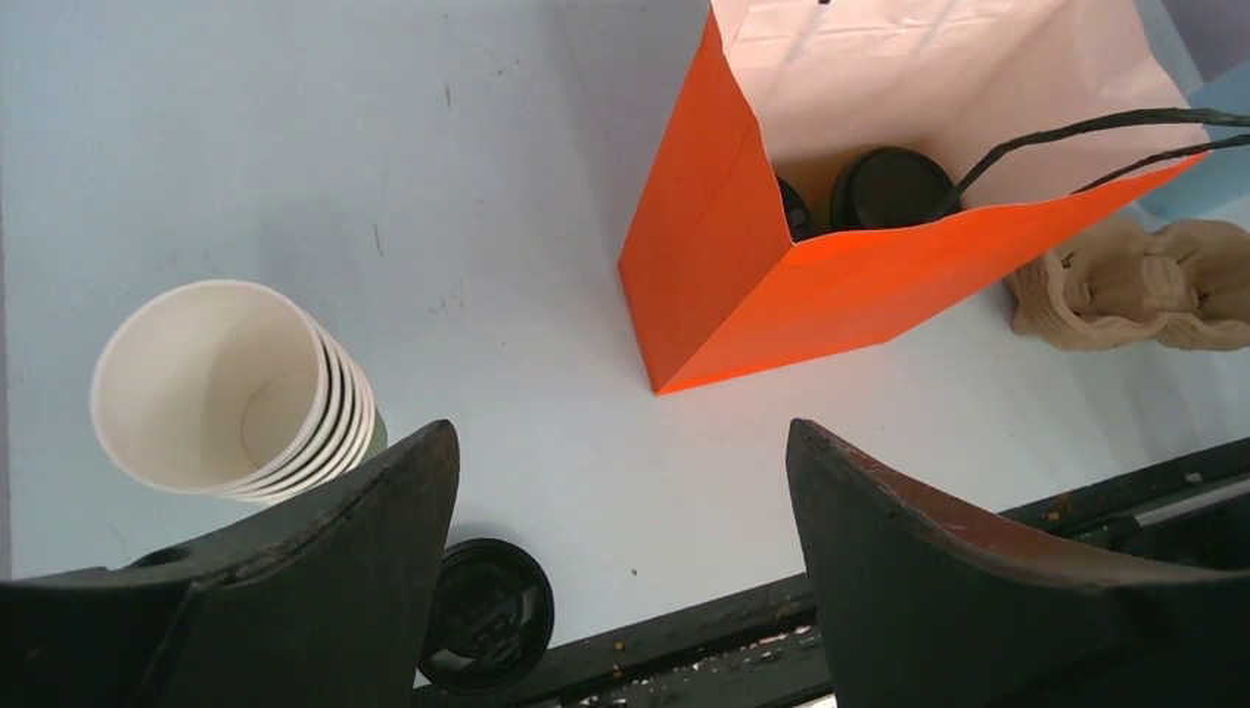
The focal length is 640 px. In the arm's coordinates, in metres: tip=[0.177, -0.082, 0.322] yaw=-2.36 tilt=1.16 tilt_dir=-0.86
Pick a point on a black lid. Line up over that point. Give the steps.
Black lid: at (493, 615)
Where the gripper would land: (556, 501)
Offset right in the image: about -0.041 m
Offset up in the image: about -0.074 m
Image right, in the arm's axes = (cos(yaw), sin(yaw)) = (cos(-2.36), sin(-2.36)) = (-0.710, -0.704)
Image up, in the arm's axes = (-sin(yaw), cos(yaw)) = (0.704, -0.710)
Move = offset right * image right + offset up * image up = -0.041 * (-0.710, -0.704) + (-0.074) * (0.704, -0.710) = (-0.023, 0.081) m
Target = tip + move = (0.177, -0.082) + (-0.023, 0.081) = (0.154, -0.001) m
Distance to move = sqrt((-0.023)^2 + 0.081^2) = 0.084 m
Lined up already (within 0.02 m)? 0.084 >= 0.02, so no
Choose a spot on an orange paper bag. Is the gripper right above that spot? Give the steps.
Orange paper bag: at (935, 77)
Where the gripper would land: (556, 501)
Offset right in the image: about 0.203 m
Offset up in the image: about 0.228 m
Image right, in the arm's axes = (cos(yaw), sin(yaw)) = (cos(-2.36), sin(-2.36)) = (-0.710, -0.704)
Image up, in the arm's axes = (-sin(yaw), cos(yaw)) = (0.704, -0.710)
Move = offset right * image right + offset up * image up = 0.203 * (-0.710, -0.704) + 0.228 * (0.704, -0.710) = (0.016, -0.305) m
Target = tip + move = (0.177, -0.082) + (0.016, -0.305) = (0.193, -0.387) m
Distance to move = sqrt(0.016^2 + (-0.305)^2) = 0.305 m
Lined up (within 0.02 m)? 0.305 >= 0.02, so no
